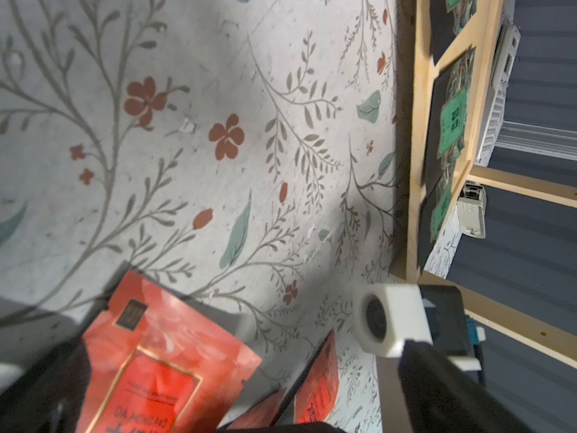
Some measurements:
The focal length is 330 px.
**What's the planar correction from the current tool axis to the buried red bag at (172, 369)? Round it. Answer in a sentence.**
To line the gripper up with the buried red bag at (172, 369) in its own frame, it should move 2 cm to the left and 3 cm down.

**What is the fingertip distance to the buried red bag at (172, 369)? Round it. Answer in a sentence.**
Right now, the buried red bag at (172, 369) is 4 cm from the gripper tips.

